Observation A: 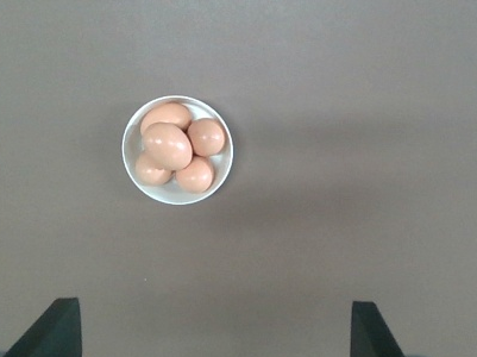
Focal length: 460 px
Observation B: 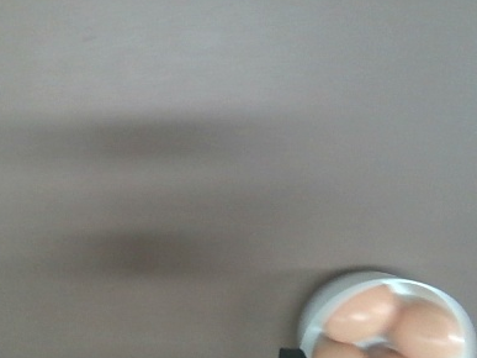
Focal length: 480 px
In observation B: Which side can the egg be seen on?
right
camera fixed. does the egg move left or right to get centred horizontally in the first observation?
right
